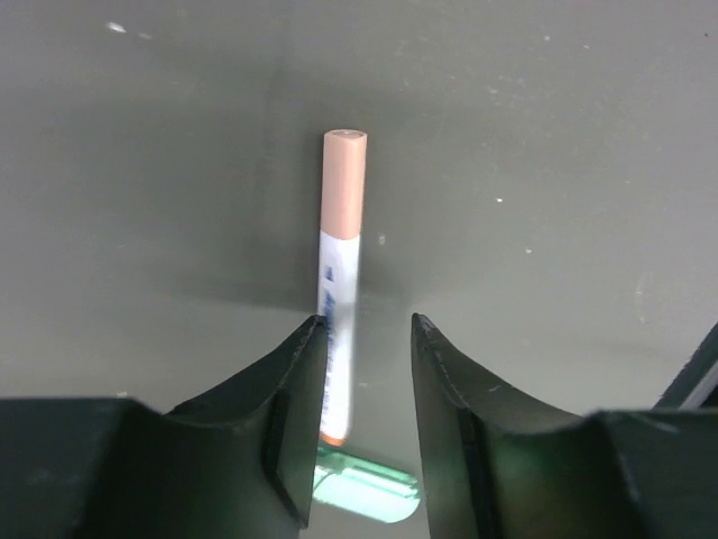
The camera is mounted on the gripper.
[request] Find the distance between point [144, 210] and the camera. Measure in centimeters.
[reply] 13.4
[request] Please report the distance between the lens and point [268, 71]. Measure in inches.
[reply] 4.6
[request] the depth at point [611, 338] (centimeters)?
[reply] 17.4
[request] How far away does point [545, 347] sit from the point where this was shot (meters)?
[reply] 0.174
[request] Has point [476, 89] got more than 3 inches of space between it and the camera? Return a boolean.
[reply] true
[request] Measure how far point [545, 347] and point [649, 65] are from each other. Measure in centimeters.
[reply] 10.3
